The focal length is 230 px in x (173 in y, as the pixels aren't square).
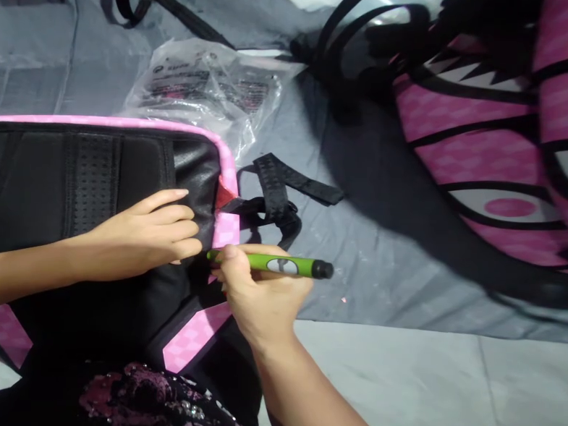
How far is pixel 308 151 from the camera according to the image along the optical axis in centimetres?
46.7

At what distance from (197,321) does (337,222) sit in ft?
0.918

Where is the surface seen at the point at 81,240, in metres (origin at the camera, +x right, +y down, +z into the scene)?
(-0.153, 0.031, 0.152)

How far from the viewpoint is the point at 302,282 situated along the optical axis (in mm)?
238

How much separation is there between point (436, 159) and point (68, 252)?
1.673 feet

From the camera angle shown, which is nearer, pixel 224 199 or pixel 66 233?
pixel 66 233

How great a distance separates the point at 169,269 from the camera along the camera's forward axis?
0.837ft

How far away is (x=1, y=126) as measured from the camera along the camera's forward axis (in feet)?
0.347

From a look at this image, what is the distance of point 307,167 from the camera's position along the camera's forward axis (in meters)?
0.457

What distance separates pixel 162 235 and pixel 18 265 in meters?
0.130

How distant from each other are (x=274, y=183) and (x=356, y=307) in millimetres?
253

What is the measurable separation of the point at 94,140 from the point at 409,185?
1.536ft

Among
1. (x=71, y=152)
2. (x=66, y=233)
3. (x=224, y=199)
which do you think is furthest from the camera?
(x=224, y=199)

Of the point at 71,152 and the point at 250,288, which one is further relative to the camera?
the point at 250,288

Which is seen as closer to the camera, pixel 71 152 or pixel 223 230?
pixel 71 152

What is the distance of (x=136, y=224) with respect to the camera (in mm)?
172

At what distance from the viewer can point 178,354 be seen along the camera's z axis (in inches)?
10.19

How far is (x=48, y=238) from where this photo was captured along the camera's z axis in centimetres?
16.5

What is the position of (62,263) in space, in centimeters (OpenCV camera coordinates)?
(-15.8, 5.6, 13.3)

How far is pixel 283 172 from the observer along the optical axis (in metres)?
0.427

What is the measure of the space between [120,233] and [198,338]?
21.3 centimetres

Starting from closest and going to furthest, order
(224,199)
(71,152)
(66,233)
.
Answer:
(71,152), (66,233), (224,199)

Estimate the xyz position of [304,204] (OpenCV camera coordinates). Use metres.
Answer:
(0.029, -0.017, 0.438)
